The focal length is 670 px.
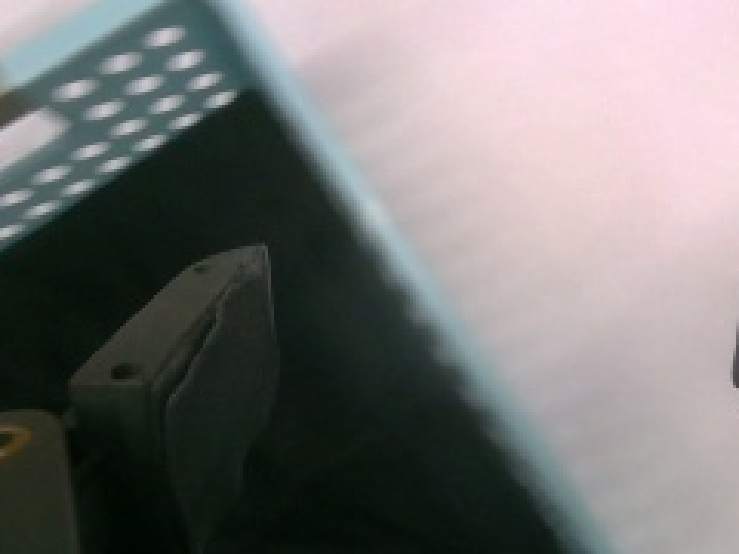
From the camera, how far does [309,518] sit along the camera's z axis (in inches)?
9.71

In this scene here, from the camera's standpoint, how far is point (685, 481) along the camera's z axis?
0.25m

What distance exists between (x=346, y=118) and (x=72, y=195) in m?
0.10

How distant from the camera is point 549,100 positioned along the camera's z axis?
0.856 ft

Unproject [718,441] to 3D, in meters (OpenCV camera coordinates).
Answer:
(0.134, 0.064, 0.246)

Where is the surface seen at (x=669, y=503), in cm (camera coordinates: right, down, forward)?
(11.4, 8.6, 24.6)

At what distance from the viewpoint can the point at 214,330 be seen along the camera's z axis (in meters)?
0.08

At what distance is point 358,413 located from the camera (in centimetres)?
24.7

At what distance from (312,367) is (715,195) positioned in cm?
17.2

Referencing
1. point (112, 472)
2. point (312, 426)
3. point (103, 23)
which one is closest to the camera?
point (112, 472)

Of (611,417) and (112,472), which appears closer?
(112,472)

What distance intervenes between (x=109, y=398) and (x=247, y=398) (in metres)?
0.03

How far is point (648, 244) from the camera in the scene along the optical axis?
0.25 metres

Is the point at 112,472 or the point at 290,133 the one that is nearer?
the point at 112,472

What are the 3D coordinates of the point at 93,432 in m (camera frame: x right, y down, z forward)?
(-0.027, 0.015, 0.069)

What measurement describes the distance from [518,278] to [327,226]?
0.08 meters

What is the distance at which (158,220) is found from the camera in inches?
9.96

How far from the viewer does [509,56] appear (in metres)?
0.26

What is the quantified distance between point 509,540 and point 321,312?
4.20 inches

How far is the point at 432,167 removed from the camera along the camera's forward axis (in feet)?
0.86

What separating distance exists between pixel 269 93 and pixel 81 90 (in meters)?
0.07

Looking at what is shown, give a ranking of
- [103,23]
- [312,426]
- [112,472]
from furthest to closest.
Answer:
1. [312,426]
2. [103,23]
3. [112,472]
